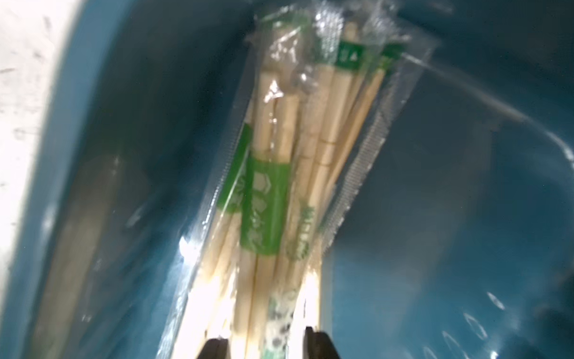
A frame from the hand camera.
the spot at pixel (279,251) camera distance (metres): 0.11
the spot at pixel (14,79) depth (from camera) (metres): 0.10
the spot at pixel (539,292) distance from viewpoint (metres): 0.13
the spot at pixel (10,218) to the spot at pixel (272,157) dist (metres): 0.10
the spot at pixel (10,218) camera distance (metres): 0.11
